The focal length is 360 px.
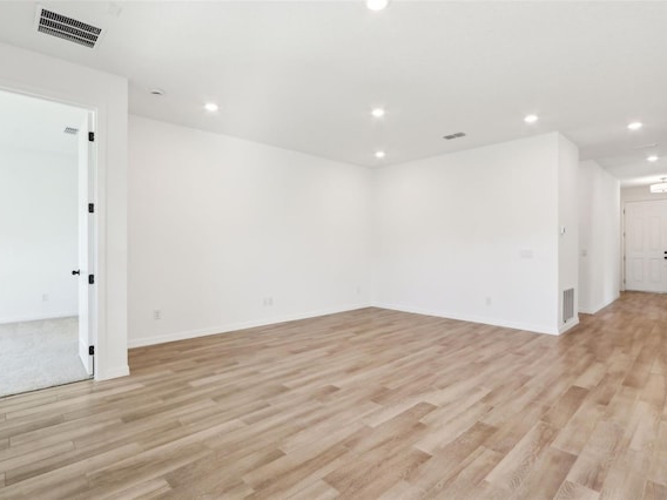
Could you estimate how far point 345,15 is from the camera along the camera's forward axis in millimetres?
2510

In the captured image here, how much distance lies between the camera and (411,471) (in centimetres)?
204

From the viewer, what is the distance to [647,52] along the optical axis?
2855mm

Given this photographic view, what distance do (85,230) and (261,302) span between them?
2665 mm

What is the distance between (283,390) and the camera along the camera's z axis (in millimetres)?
3230

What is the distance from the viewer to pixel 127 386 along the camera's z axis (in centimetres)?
330

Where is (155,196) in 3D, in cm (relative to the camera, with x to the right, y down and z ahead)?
(-230, -69, 474)

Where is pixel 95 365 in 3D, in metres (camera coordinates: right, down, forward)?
(-2.22, 1.08, 3.43)

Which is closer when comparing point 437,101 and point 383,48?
point 383,48

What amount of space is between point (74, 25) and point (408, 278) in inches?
230

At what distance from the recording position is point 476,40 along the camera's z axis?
2769 mm

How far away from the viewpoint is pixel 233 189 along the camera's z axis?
5481 millimetres

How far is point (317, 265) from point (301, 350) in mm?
2382

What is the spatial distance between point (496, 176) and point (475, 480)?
4805 mm

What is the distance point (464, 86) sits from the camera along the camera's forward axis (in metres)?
3.58

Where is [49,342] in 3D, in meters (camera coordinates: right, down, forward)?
(-3.69, 1.20, 4.81)

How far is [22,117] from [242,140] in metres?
2.77

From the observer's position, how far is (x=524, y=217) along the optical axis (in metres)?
5.37

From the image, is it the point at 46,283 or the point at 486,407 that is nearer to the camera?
the point at 486,407

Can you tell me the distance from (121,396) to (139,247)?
2.09 m

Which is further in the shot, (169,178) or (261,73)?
(169,178)

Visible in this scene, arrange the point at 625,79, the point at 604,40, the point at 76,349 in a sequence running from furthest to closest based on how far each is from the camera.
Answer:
the point at 76,349, the point at 625,79, the point at 604,40

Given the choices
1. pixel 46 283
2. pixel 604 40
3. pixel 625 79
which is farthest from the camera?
pixel 46 283
